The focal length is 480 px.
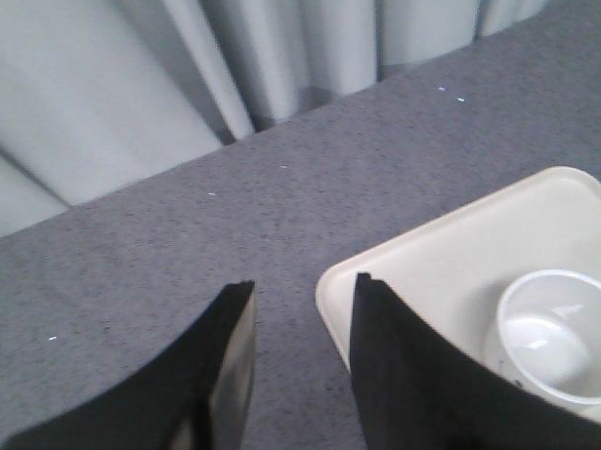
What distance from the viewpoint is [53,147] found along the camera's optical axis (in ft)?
1.62

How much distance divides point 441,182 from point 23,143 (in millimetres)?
427

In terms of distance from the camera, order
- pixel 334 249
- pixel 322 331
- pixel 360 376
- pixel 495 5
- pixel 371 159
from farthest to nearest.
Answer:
pixel 495 5, pixel 371 159, pixel 334 249, pixel 322 331, pixel 360 376

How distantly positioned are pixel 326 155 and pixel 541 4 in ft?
1.16

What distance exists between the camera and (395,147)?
1.767 ft

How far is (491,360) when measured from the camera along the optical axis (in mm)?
378

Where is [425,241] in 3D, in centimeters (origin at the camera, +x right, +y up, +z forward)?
(12.3, -1.6, 47.5)

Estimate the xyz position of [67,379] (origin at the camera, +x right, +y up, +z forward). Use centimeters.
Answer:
(-21.8, -14.4, 46.1)

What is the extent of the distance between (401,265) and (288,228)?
4.82 inches

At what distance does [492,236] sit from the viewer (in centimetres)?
46.8

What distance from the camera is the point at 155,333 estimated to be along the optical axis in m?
0.47

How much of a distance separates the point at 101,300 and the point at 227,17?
31.4cm

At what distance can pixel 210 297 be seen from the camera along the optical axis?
1.584 ft

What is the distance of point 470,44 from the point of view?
1.964ft

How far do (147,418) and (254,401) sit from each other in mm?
388

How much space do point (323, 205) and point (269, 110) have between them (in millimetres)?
156

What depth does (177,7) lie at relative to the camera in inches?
16.20

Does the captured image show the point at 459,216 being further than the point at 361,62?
No

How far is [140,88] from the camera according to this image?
0.46 m

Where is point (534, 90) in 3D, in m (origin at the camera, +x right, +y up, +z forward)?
(0.269, 0.156, 0.550)

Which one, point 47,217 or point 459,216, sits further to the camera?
point 47,217

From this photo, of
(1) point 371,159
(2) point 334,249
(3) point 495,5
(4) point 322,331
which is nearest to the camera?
(4) point 322,331

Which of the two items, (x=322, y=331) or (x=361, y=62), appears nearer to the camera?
(x=322, y=331)
